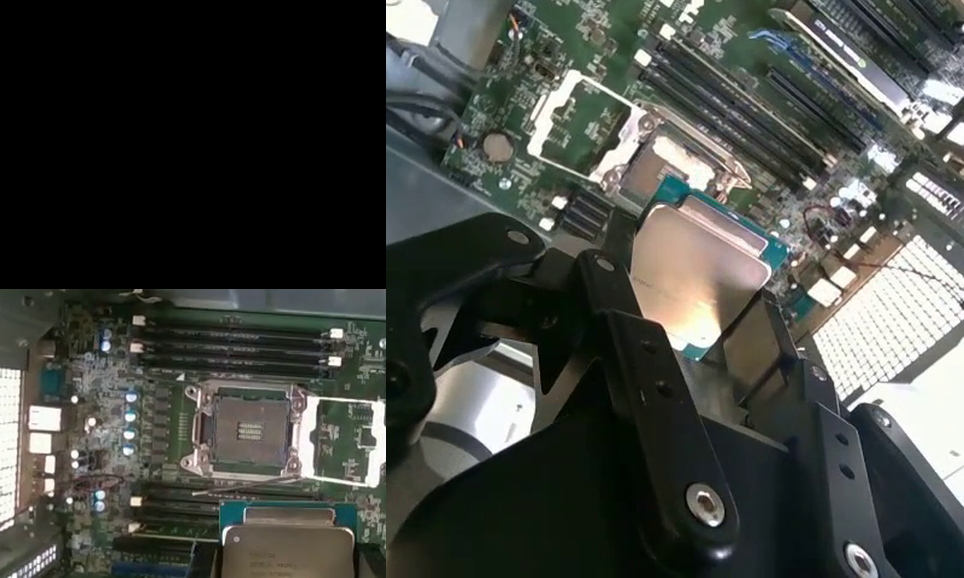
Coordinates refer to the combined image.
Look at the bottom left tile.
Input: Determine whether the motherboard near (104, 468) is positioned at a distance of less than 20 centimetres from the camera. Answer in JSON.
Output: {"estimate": false}
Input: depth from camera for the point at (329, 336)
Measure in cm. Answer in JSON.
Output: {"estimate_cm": 34.7}
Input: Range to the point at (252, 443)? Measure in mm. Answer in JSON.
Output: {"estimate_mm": 369}
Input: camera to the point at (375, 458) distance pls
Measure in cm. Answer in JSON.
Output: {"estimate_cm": 32.8}
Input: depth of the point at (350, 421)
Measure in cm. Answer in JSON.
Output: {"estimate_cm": 35.9}
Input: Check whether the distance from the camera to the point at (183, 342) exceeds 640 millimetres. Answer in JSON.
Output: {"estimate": false}
